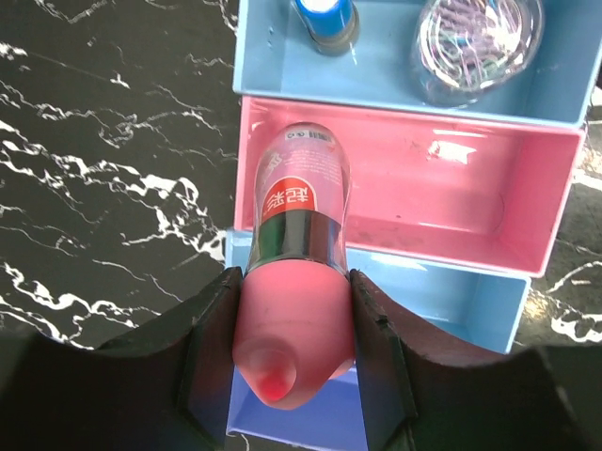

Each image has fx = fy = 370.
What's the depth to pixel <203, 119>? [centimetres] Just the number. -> 27.8
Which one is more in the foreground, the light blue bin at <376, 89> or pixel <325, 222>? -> pixel <325, 222>
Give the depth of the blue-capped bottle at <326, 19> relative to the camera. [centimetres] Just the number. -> 18.9
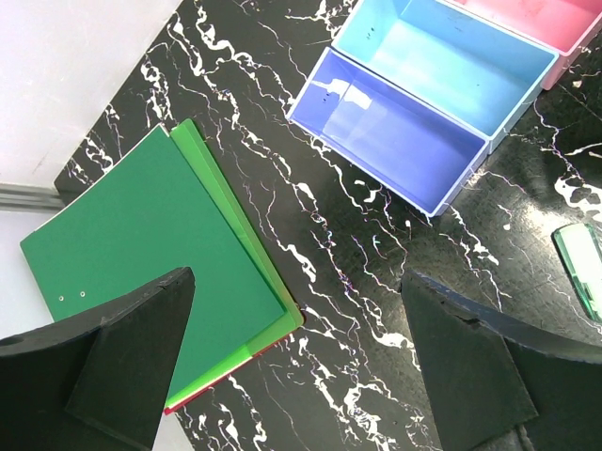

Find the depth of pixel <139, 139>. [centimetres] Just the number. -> 54.4
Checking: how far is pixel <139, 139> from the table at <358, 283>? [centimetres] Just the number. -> 38.7
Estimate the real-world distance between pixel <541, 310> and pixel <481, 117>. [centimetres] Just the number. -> 18.5
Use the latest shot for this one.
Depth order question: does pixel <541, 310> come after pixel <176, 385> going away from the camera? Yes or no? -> no
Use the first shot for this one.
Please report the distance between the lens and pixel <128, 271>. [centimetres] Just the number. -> 33.0
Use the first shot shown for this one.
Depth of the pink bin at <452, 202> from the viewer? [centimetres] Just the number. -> 25.3
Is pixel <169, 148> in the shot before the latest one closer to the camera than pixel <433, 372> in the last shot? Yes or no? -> no
